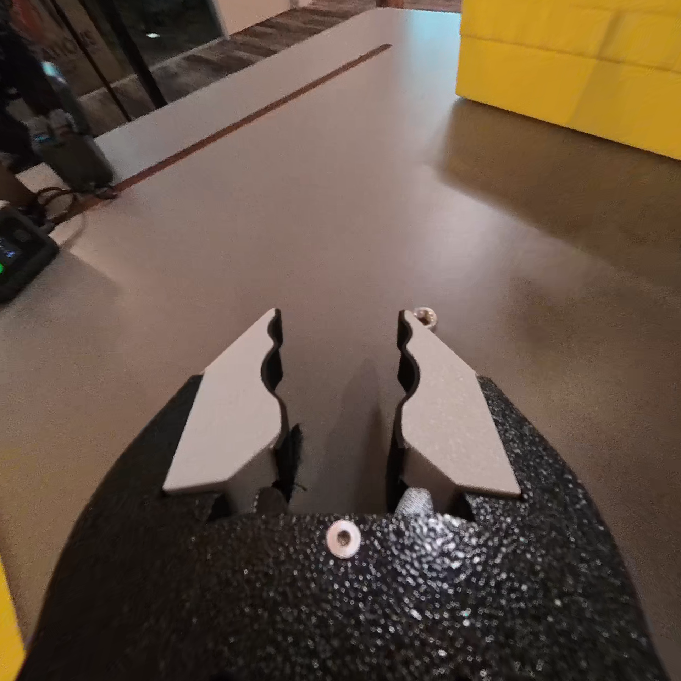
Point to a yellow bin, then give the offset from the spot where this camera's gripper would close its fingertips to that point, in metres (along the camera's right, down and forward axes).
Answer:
(575,70), offset (0.198, -0.213, 0.089)

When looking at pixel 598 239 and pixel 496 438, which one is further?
pixel 598 239

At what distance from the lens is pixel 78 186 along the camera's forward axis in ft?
1.054

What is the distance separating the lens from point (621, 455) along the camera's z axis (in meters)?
0.135

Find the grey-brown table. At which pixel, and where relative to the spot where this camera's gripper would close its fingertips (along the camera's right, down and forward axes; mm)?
(331, 206), offset (-8, -107, 110)

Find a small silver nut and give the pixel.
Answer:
(425, 316)

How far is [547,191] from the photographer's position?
235mm

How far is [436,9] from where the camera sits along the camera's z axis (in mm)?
2579

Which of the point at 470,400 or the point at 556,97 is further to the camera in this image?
the point at 556,97

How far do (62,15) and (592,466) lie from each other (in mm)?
2754

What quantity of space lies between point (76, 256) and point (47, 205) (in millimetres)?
122

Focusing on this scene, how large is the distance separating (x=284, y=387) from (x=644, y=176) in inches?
12.78

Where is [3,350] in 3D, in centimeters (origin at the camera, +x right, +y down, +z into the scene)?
(-26.0, 0.8, 22.1)

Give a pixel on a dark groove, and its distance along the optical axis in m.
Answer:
(252,117), 0.380 m

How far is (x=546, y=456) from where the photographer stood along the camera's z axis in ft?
0.222

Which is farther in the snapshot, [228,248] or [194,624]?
[228,248]

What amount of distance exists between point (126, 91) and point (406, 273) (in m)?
3.713

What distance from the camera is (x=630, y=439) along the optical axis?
0.138 m

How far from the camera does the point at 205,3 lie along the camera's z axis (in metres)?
2.805

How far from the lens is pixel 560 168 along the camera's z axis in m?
0.248

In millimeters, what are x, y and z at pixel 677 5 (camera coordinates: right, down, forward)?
(217, -216, 184)
